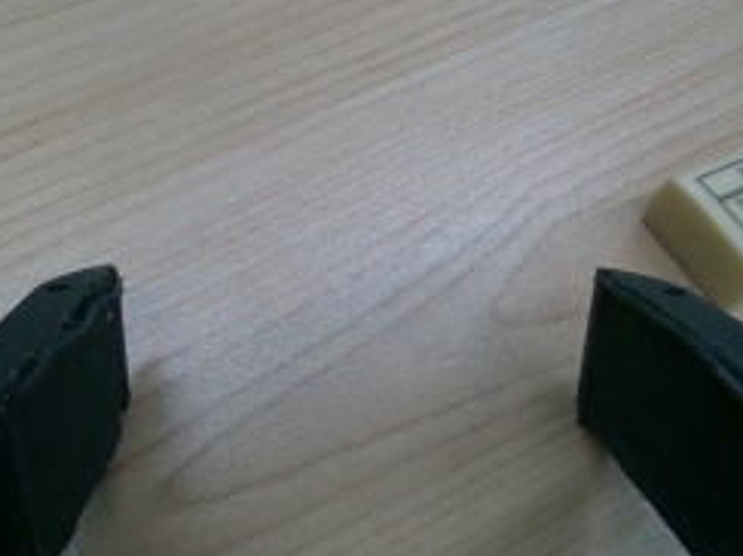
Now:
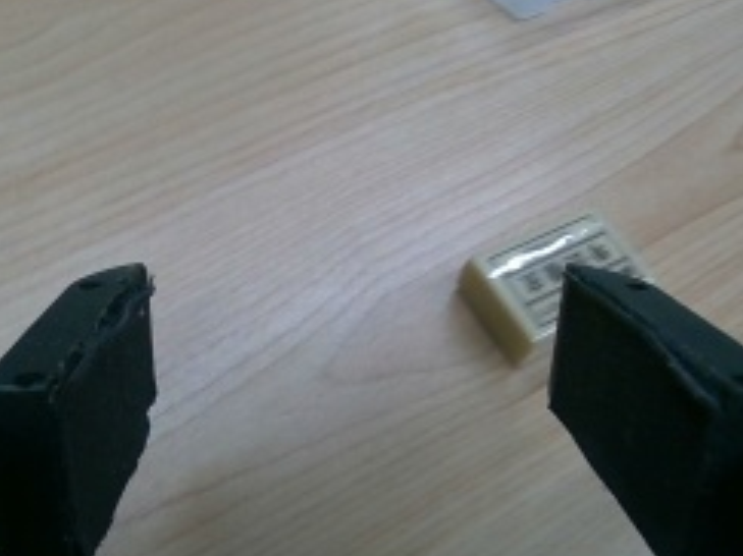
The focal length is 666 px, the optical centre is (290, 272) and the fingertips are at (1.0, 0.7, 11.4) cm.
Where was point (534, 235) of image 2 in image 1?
out of view
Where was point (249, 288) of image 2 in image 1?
[393, 212]
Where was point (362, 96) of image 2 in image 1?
out of view
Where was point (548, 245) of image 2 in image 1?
out of view
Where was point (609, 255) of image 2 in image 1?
out of view
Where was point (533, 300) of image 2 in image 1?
out of view
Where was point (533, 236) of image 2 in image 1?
out of view
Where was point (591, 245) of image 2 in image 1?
out of view
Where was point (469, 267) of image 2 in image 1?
[669, 188]
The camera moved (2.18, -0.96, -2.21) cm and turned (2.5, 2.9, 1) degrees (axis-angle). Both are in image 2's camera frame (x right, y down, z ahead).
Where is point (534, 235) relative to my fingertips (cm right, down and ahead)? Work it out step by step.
Same point in image 1: out of view, so can't triangulate
Depth by eye ≈ 14.1 cm
Right of the camera = (x - centre x) * depth / focal length = (534 - 290) * 14.1 / 666 = 5.2 cm
Down from the camera = (y - centre y) * depth / focal length = (235 - 272) * 14.1 / 666 = -0.8 cm
From the fingertips = (right, down, depth) - fingertips = (5.2, -0.8, 14.1) - (1.0, 0.7, 11.4) = (4.2, -1.5, 2.7) cm
Between the fingers? no
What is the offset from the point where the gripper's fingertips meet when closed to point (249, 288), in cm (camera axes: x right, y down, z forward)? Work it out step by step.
Same point in image 1: (393, 212)
Lens distortion: small
Without the rotation = (393, 212) rotated by (-2.5, -2.9, -1) degrees = (358, 240)
Shift in x = 358 - 249 = 109 px
Pixels from centre = 358 - 290 = 68 px
Depth = (focal length * move right - pixels from centre * move ahead) / shift = (666 * 2.18 - 68 * (-2.21)) / 109 = (1451.88 - (-150.28)) / 109 = 1602.16 / 109 = 14.7 cm
Right of the camera = (x - centre x) * depth / focal length = (249 - 290) * 14.7 / 666 = -0.9 cm
Down from the camera = (y - centre y) * depth / focal length = (288 - 272) * 14.7 / 666 = 0.4 cm
From the fingertips = (right, down, depth) - fingertips = (-0.9, 0.4, 14.7) - (1.0, 0.7, 11.4) = (-1.9, -0.3, 3.3) cm
Between the fingers? no
